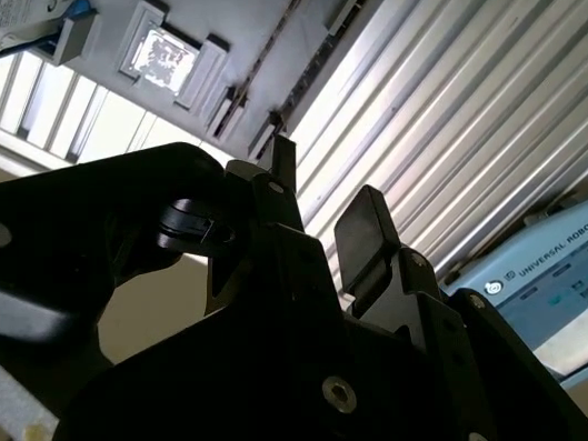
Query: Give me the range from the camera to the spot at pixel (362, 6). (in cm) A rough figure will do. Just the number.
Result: 28
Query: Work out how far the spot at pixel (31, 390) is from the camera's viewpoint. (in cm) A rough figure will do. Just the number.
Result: 6
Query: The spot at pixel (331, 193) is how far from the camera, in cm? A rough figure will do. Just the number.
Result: 38
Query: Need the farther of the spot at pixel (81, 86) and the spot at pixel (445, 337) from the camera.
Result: spot at pixel (81, 86)
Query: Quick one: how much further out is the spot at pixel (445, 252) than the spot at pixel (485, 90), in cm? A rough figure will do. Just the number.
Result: 9
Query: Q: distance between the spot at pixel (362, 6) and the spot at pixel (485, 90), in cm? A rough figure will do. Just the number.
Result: 12
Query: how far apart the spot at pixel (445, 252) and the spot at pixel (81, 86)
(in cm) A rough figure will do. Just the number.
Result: 35
